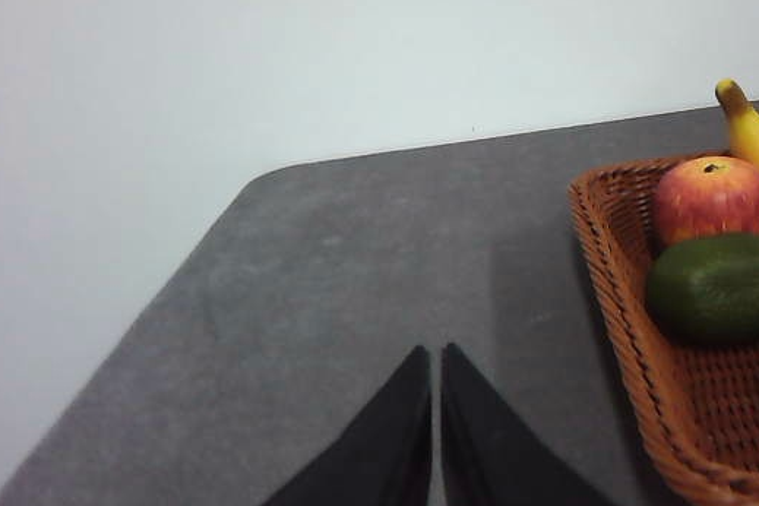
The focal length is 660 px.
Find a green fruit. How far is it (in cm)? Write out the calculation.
Pixel: (726, 288)
Endpoints: (729, 233), (729, 342)
Size in the image = 342 - 233 = 109 px
Real size ≈ 5.7 cm
Distance = focal length × real size / size in the image = 660 × 5.7 / 109 = 34.5 cm
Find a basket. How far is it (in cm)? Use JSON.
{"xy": [704, 402], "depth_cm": 32.3}
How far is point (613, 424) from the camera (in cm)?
33.0
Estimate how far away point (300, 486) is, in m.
0.078
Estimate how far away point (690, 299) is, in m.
0.337
